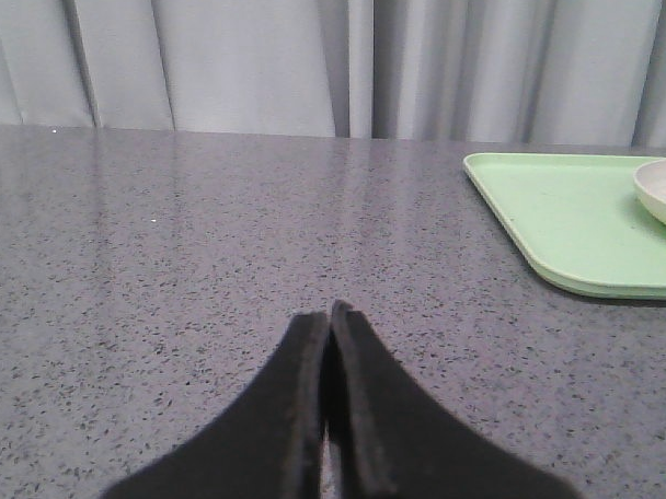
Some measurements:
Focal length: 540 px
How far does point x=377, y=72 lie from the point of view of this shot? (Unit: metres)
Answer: 0.613 metres
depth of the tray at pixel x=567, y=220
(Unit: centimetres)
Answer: 40.9 centimetres
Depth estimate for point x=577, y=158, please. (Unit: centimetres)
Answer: 53.1 centimetres
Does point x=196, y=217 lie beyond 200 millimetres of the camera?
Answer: Yes
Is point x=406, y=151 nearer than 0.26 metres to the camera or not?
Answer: No
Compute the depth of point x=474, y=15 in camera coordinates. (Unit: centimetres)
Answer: 58.7 centimetres
